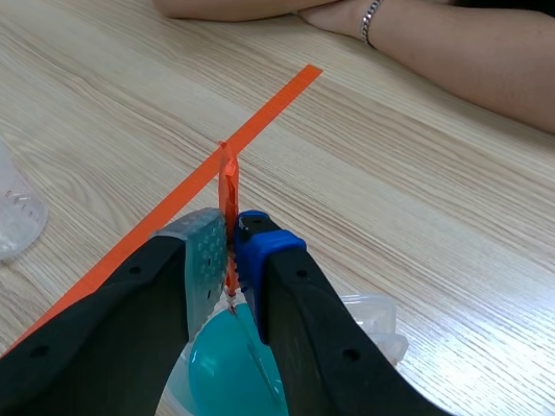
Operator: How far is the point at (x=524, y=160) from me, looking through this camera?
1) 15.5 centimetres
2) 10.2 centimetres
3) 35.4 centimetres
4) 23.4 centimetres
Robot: 3) 35.4 centimetres
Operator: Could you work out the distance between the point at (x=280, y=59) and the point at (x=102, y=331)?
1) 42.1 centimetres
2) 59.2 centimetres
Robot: 1) 42.1 centimetres
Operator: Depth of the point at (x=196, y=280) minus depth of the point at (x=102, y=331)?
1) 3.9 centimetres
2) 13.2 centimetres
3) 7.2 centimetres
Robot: 1) 3.9 centimetres
